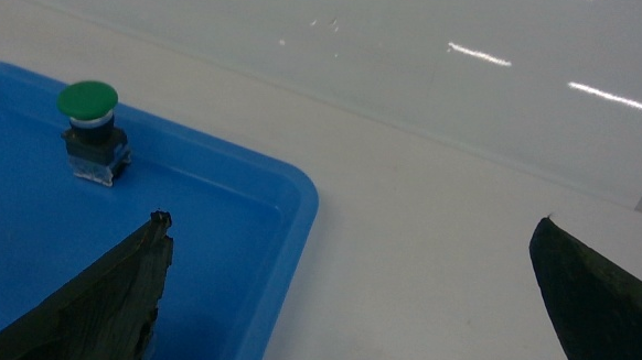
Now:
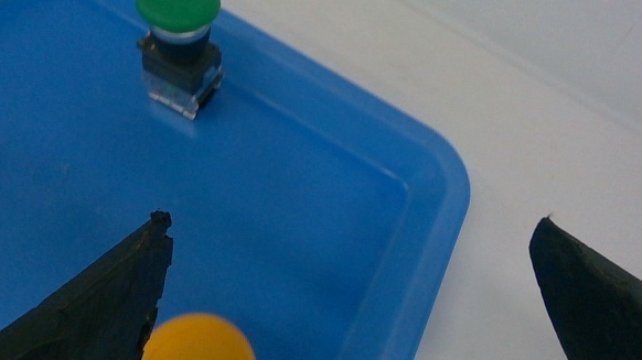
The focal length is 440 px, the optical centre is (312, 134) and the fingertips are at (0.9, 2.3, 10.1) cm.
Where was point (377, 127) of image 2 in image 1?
[249, 168]
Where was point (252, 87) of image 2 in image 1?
[155, 159]
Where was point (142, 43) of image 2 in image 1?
[65, 134]
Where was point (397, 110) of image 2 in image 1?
[261, 154]
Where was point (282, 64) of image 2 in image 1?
[178, 138]
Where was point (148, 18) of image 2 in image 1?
[66, 112]
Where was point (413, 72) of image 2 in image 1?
[281, 131]
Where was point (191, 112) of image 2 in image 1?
[108, 182]
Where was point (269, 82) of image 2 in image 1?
[168, 152]
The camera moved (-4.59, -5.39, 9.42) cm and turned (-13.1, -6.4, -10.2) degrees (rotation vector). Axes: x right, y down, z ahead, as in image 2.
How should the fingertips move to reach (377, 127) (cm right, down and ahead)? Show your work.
Same point in image 1: (249, 168)
Lens distortion: small
Corrected for the turn = (249, 168) rotated by (13.1, 6.4, 10.2) degrees = (302, 60)
Disparity in x = 302 - 377 = -75 px
Pixels from centre = 302 - 312 = -10 px
Depth = (focal length × move right - pixels from centre × move ahead) / disparity = (440 × (-4.59) - (-10) × 9.42) / (-75) = (-2019.6 - (-94.2)) / (-75) = -1925.4 / (-75) = 25.7 cm
Right of the camera = (x - centre x) × depth / focal length = (377 - 312) × 25.7 / 440 = 3.8 cm
Down from the camera = (y - centre y) × depth / focal length = (127 - 134) × 25.7 / 440 = -0.4 cm
Offset = (right, down, depth) - fingertips = (3.8, -0.4, 25.7) - (0.9, 2.3, 10.1) = (2.9, -2.7, 15.6) cm
Between the fingers? no
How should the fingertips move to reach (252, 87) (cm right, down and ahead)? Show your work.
Same point in image 1: (155, 159)
Lens distortion: small
Corrected for the turn = (155, 159) rotated by (13.1, 6.4, 10.2) degrees = (213, 35)
Disparity in y = 35 - 87 = -52 px
Pixels from centre = 35 - 134 = -99 px
Depth = (focal length × move down - pixels from centre × move ahead) / disparity = (440 × (-5.39) - (-99) × 9.42) / (-52) = (-2371.6 - (-932.58)) / (-52) = -1439.02 / (-52) = 27.7 cm
Right of the camera = (x - centre x) × depth / focal length = (252 - 312) × 27.7 / 440 = -3.8 cm
Down from the camera = (y - centre y) × depth / focal length = (87 - 134) × 27.7 / 440 = -3.0 cm
Offset = (right, down, depth) - fingertips = (-3.8, -3.0, 27.7) - (0.9, 2.3, 10.1) = (-4.7, -5.3, 17.6) cm
Between the fingers? no
